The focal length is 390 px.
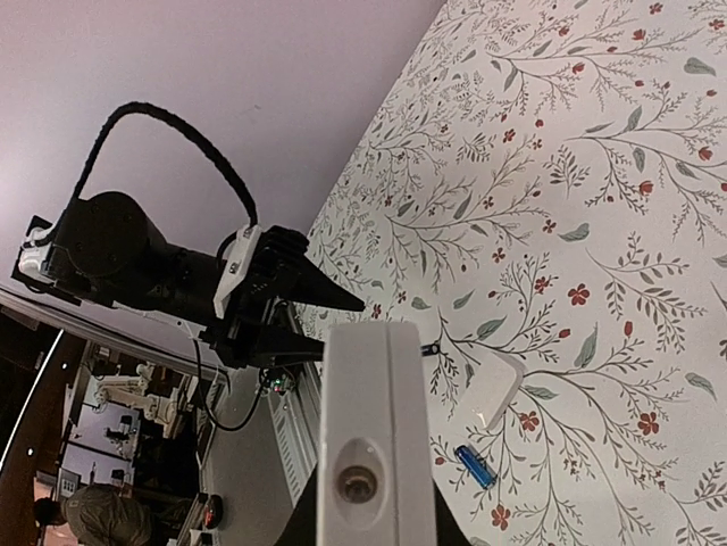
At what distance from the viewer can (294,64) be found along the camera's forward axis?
66.3cm

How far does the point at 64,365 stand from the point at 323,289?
501.2 cm

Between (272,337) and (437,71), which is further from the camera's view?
(437,71)

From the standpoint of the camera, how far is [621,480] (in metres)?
0.172

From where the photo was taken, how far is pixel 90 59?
1.696ft

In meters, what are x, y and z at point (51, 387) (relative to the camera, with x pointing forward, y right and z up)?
(3.484, -3.794, -1.395)

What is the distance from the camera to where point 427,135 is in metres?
0.510

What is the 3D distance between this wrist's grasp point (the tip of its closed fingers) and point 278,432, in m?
0.521

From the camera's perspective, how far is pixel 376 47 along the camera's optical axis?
69.6 cm

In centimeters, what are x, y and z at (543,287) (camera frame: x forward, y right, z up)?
(27.7, 13.7, -1.2)

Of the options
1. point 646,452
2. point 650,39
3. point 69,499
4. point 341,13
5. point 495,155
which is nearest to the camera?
point 646,452

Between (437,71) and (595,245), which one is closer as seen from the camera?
(595,245)

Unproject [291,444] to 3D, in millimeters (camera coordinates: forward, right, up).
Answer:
(513, -106, -247)

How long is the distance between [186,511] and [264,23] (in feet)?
12.091

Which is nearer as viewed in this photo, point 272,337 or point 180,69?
point 272,337

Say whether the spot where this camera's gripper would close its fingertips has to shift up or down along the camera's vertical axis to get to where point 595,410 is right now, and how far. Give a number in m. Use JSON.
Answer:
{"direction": "down", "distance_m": 0.035}

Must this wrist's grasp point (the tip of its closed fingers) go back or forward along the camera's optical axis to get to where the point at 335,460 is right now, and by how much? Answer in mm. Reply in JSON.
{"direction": "back", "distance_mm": 34}

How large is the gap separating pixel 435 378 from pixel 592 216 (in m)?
0.193

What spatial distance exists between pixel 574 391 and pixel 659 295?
0.085m

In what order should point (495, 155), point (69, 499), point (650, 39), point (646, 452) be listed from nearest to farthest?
point (646, 452), point (650, 39), point (495, 155), point (69, 499)

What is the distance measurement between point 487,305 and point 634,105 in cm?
21.5

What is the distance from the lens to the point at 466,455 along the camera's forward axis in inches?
10.56

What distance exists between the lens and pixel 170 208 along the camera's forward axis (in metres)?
0.695

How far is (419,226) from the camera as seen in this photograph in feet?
1.471

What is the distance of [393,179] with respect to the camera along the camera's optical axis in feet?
1.795

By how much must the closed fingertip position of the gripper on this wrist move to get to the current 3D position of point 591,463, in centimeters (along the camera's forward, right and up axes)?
(10.0, 13.9, -6.6)

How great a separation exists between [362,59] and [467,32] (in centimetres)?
24.7
